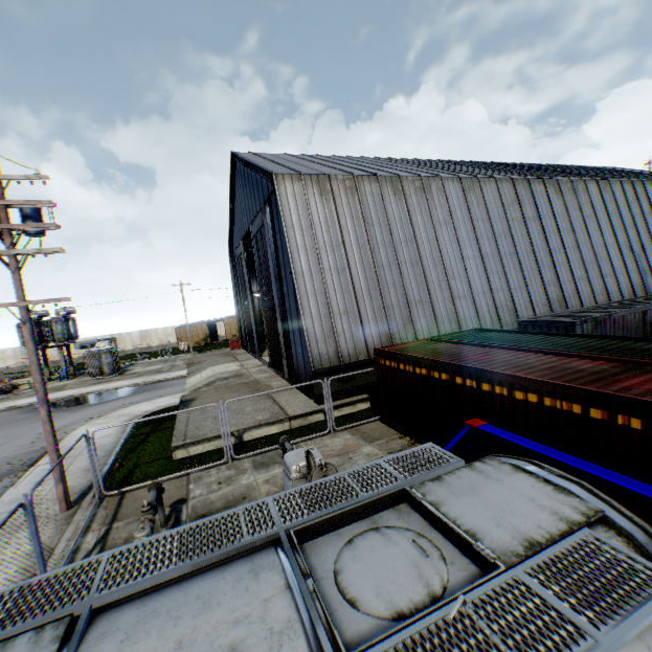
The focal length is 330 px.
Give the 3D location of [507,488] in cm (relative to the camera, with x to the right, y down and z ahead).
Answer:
(191, 170, 350)

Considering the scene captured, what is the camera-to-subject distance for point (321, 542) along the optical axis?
331 cm

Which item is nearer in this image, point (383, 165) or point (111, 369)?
point (383, 165)

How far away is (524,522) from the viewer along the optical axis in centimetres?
298

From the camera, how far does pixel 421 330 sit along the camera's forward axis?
17.3 m

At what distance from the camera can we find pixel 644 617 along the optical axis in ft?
6.73

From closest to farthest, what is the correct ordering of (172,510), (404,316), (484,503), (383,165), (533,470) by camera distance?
(484,503), (533,470), (172,510), (404,316), (383,165)

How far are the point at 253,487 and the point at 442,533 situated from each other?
776 centimetres

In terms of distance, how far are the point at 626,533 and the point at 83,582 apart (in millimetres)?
4787

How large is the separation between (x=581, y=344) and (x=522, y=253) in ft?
43.0

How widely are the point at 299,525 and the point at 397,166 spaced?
968 inches

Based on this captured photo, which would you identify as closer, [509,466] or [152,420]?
[509,466]

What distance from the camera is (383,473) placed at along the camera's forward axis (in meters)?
4.08

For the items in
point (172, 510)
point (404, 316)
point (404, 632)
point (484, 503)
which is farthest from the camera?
point (404, 316)

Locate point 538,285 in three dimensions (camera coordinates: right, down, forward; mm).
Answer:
(13279, -2568, 20753)

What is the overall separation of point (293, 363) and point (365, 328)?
526cm

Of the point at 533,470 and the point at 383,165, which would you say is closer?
the point at 533,470

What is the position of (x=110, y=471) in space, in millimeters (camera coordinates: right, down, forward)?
(-7926, 5343, 12419)

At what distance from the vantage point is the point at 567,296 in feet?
70.3

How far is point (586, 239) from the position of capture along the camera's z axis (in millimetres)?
23182

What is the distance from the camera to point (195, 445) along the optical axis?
41.2ft

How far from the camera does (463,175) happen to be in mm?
21217

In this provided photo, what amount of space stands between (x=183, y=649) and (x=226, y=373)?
2376 centimetres
